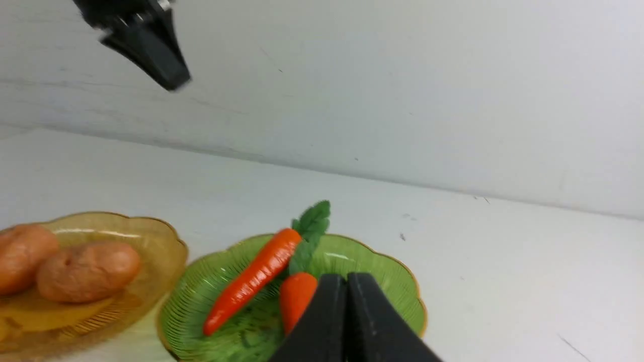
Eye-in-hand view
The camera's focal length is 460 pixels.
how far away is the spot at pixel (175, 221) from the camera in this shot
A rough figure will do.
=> 0.49 m
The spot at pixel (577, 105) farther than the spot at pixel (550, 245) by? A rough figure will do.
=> 0.10 m
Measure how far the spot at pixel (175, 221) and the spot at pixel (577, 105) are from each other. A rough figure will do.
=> 0.51 m
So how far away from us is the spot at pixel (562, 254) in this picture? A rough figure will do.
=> 0.47 m
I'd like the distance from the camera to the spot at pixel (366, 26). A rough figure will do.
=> 0.59 m
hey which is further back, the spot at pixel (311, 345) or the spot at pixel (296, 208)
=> the spot at pixel (296, 208)
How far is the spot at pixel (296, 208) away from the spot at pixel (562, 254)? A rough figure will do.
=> 0.29 m
